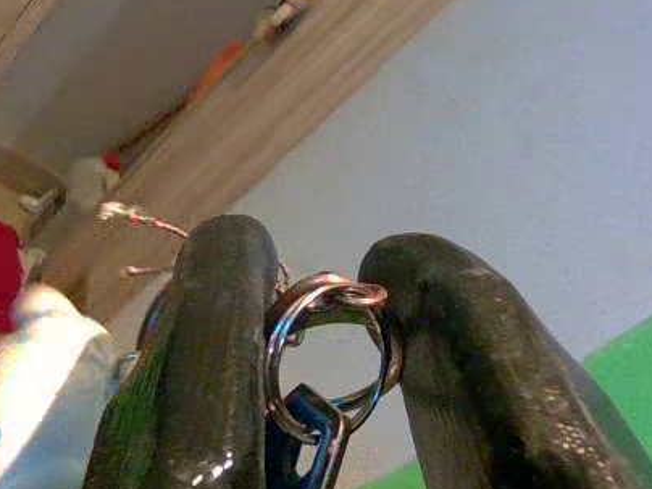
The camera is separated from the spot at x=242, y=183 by 86.5cm.
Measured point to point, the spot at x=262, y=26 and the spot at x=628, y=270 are 73.9cm apart.
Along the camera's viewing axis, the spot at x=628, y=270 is 33.9cm out.
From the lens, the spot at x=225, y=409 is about 6.1cm away.
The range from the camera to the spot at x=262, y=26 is 94.9cm.
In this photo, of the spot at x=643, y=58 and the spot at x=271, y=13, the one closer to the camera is the spot at x=643, y=58.
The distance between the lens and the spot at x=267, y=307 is 8.4cm.
